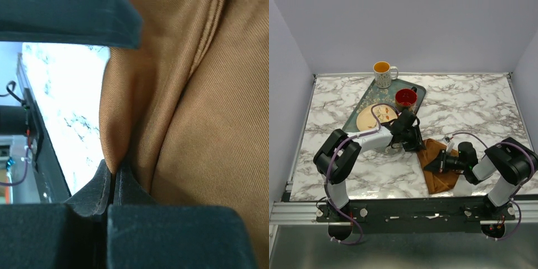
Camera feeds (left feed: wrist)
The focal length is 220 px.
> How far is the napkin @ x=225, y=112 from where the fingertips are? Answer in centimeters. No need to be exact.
8 centimeters, roughly.
